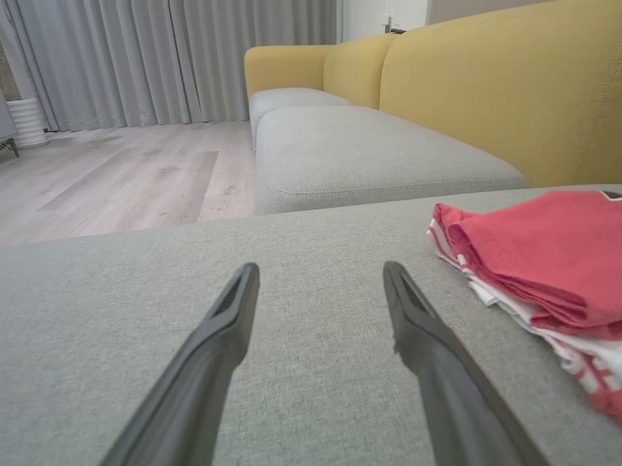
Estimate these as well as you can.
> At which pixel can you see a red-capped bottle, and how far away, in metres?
not visible
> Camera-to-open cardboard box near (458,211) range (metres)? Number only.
not in this picture
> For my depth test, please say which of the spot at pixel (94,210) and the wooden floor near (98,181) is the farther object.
wooden floor near (98,181)
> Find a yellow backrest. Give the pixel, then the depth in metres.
(552,85), 0.64 m
